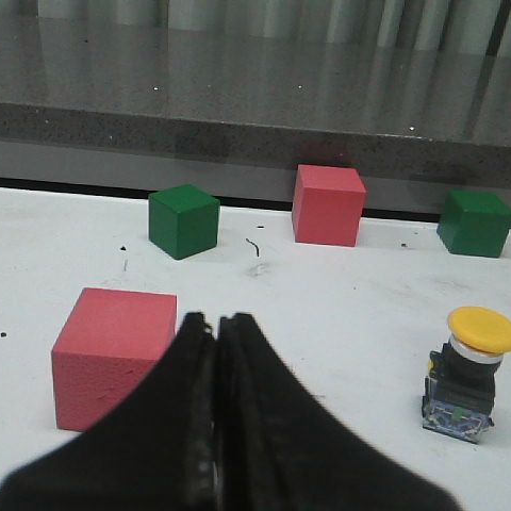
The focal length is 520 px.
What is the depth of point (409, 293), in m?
0.456
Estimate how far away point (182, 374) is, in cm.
9.0
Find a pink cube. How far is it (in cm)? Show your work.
Pixel: (328, 201)
Edge pixels: (325, 244), (331, 167)
Size in the image = √((331 − 325)² + (244 − 167)²) = 77 px
True size ≈ 7.9 cm
Distance = focal length × true size / size in the image = 520 × 7.9 / 77 = 53.4 cm
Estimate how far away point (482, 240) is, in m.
0.511
